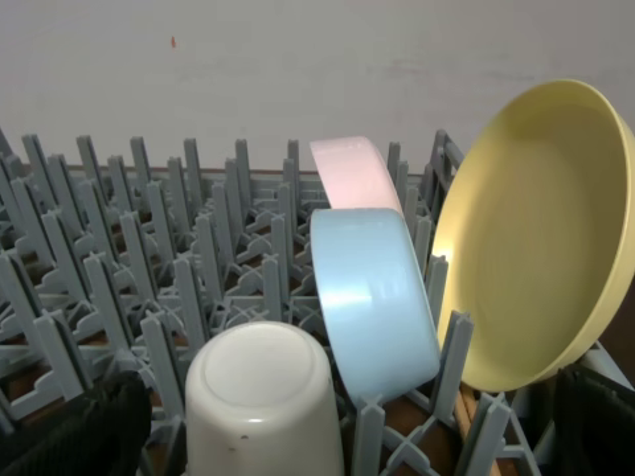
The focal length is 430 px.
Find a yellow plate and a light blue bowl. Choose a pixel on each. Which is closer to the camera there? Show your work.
Yellow plate: pixel (543, 222), depth ≈ 25.3 cm
Light blue bowl: pixel (380, 328), depth ≈ 19.6 cm
Depths: 19.6 < 25.3
Closer to the camera: light blue bowl
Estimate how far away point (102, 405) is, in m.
0.081
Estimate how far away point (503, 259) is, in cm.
28.5
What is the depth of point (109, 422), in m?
0.083
